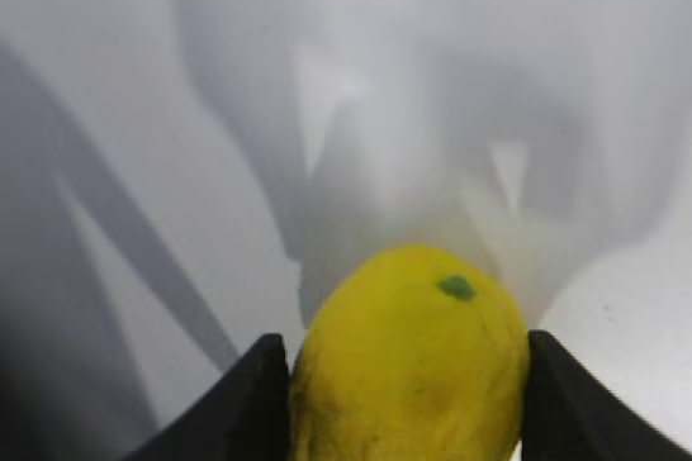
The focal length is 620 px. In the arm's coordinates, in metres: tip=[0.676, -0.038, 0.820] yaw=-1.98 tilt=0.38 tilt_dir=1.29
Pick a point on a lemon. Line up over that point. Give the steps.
Lemon: at (406, 397)
Spot straight below the gripper: (402, 375)
Offset right in the picture ~ 0.006 m
Offset up in the picture ~ 0.006 m, ignoring height (the point only appears below the landing spot because of the viewpoint)
Picture right, in the arm's axes = (cos(yaw), sin(yaw)) = (cos(-1.98), sin(-1.98)) = (-0.398, -0.917)
Picture up, in the arm's axes = (-sin(yaw), cos(yaw)) = (0.917, -0.398)
Move = offset right * picture right + offset up * picture up = 0.006 * (-0.398, -0.917) + 0.006 * (0.917, -0.398) = (0.003, -0.008) m
Target = tip + move = (0.676, -0.038) + (0.003, -0.008) = (0.679, -0.046) m
Distance to move = sqrt(0.003**2 + (-0.008)**2) = 0.009 m
Lined up to begin with (within 0.02 m)? 0.009 < 0.02, so yes
